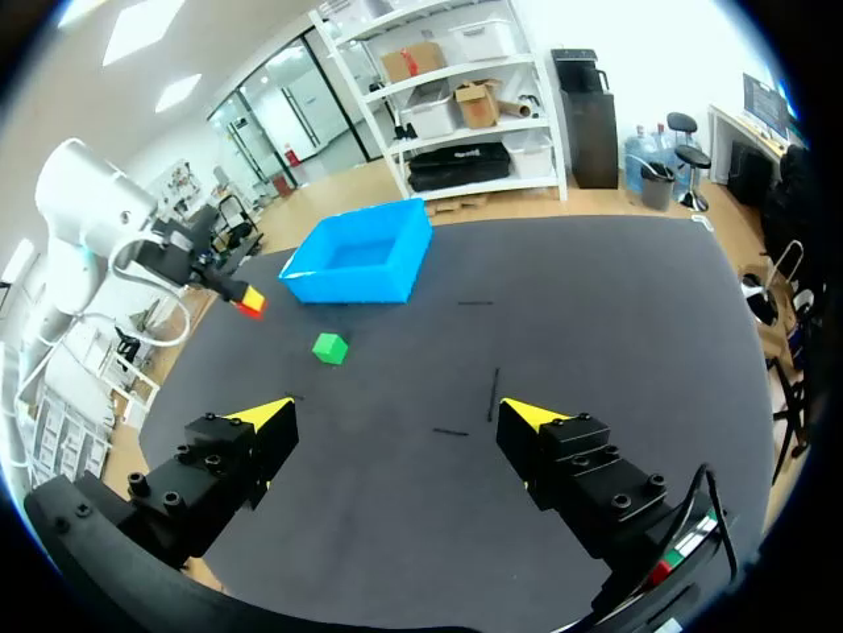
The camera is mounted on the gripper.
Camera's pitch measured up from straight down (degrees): 43 deg
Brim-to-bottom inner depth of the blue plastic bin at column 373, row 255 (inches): 2.8 inches
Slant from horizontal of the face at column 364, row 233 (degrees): 84 deg
